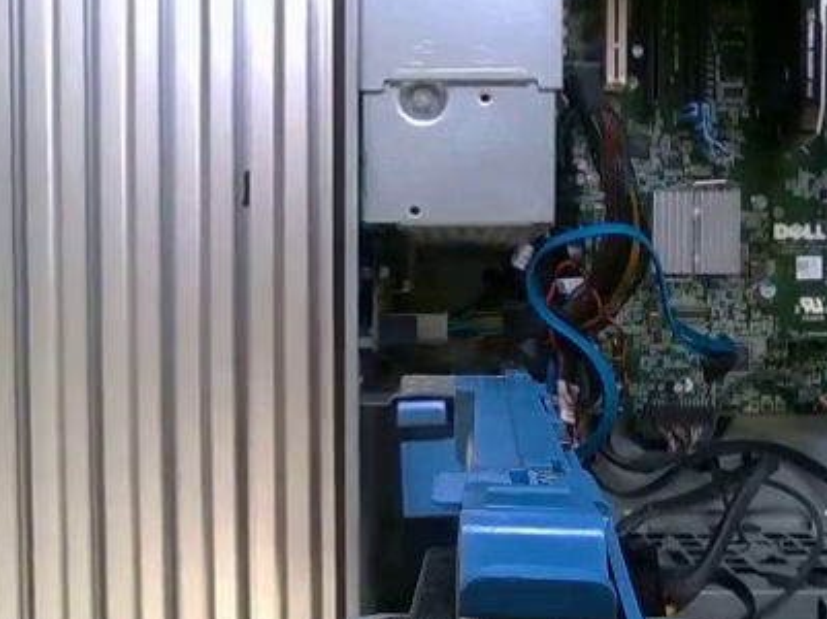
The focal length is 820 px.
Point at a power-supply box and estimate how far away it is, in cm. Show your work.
Pixel: (460, 34)
Edge pixels: (364, 25), (561, 25)
Span in pixels = 561 − 364 = 197 px
Actual span ≈ 6.4 cm
Depth = focal length × actual span / span in pixels = 820 × 6.4 / 197 = 26.6 cm
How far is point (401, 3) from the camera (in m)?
0.26
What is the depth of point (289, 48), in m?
0.42
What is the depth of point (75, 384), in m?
0.42
